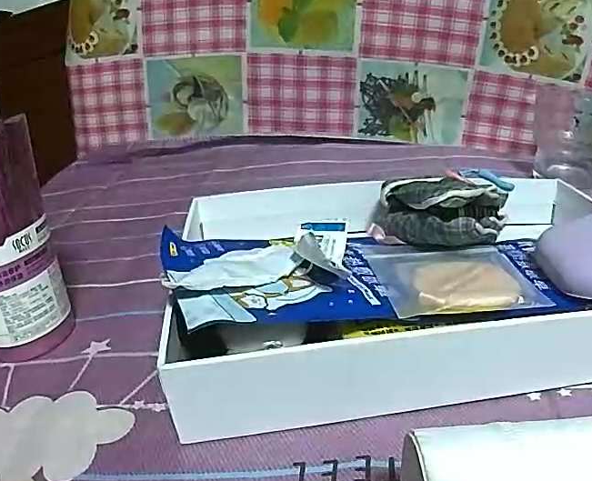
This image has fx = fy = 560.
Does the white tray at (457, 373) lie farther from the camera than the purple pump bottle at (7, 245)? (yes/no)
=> No
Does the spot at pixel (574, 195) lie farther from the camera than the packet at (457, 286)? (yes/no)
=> Yes
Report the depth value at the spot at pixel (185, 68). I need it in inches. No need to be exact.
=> 25 in
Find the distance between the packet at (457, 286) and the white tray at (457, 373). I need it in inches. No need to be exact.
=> 2 in
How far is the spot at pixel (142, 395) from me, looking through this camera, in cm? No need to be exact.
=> 25 cm
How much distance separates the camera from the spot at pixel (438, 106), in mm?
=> 607 mm
